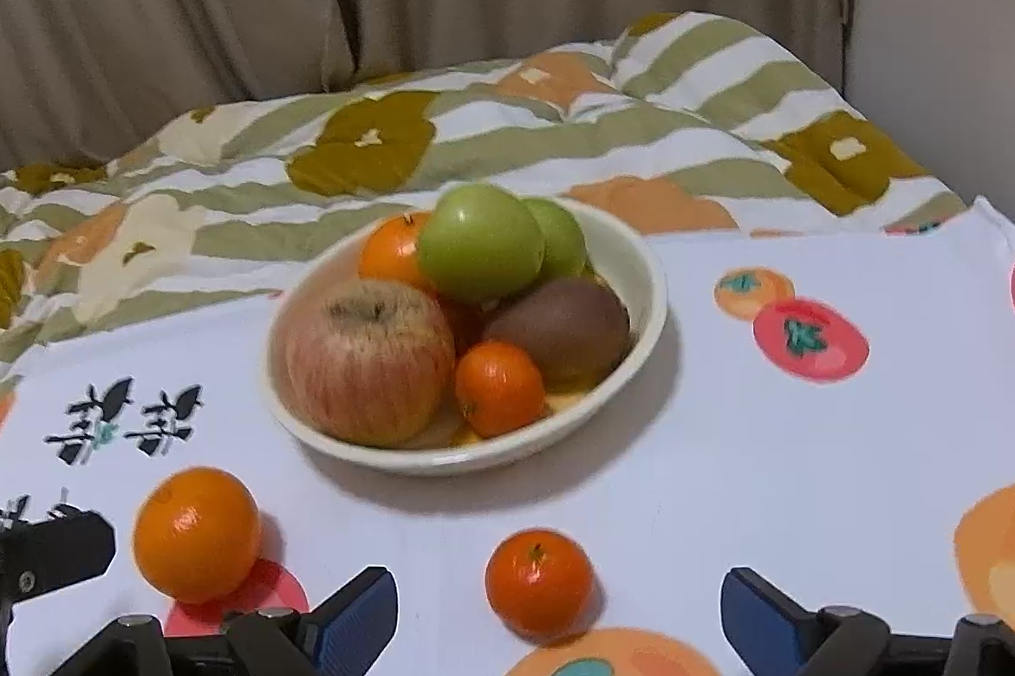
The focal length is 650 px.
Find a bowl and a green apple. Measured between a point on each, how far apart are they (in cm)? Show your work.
Bowl: at (620, 253), depth ≈ 32.6 cm
Green apple: at (480, 241), depth ≈ 26.5 cm
Offset in the image plane ≈ 6.6 cm
Depth offset = 32.6 - 26.5 = 6.1 cm
Total distance = sqrt(offset in the image plane^2 + depth offset^2) = sqrt(6.6^2 + 6.1^2) = 9.0 cm
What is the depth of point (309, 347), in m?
0.239
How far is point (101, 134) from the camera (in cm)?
117.2
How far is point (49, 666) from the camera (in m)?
0.221
